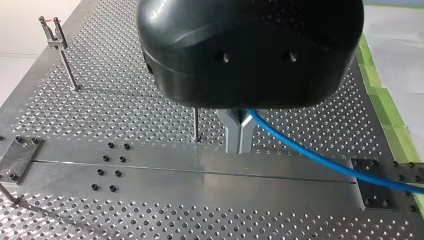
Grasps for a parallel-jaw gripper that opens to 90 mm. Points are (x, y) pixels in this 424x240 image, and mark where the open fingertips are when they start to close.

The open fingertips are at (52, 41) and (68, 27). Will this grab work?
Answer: Yes

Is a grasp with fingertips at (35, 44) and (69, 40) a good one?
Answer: No

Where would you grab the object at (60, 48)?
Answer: [[38, 30], [69, 34]]

